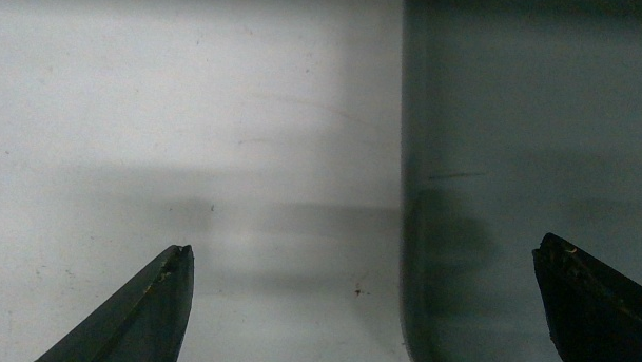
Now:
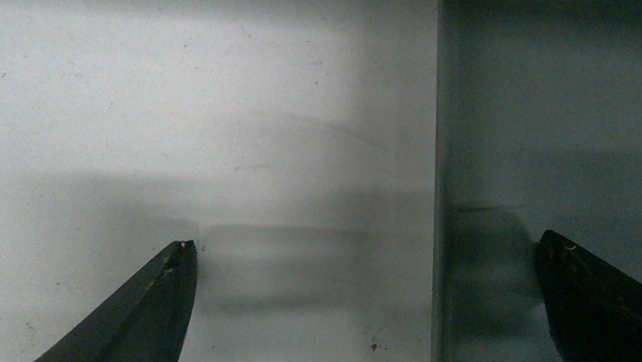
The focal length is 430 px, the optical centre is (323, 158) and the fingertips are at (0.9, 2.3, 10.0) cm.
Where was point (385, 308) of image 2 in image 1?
[367, 257]
